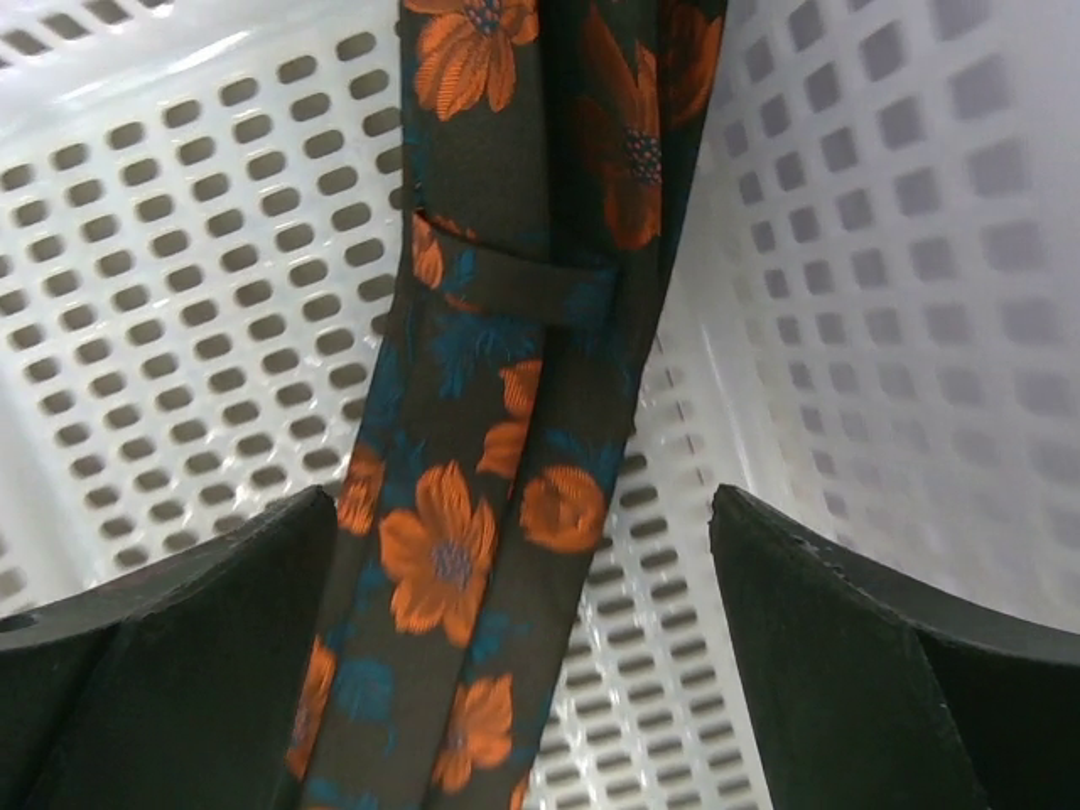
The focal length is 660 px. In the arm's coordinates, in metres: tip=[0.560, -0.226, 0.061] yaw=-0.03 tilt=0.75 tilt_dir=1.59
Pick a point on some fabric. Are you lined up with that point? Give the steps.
Fabric: pixel (523, 274)
Going straight down, the gripper lands at: (527, 482)
Error right in the picture ~ -0.001 m
Error up in the picture ~ 0.050 m
Picture right, in the arm's axes = (cos(yaw), sin(yaw)) = (cos(-0.03), sin(-0.03)) = (1.000, -0.030)
Picture up, in the arm's axes = (-sin(yaw), cos(yaw)) = (0.030, 1.000)
Move = error right * picture right + error up * picture up = -0.001 * (1.000, -0.030) + 0.050 * (0.030, 1.000) = (0.001, 0.050) m
New position = tip + move = (0.560, -0.226) + (0.001, 0.050) = (0.561, -0.176) m
Length of the move = sqrt(0.001**2 + 0.050**2) = 0.050 m
Lined up (within 0.02 m)? 0.050 >= 0.02, so no
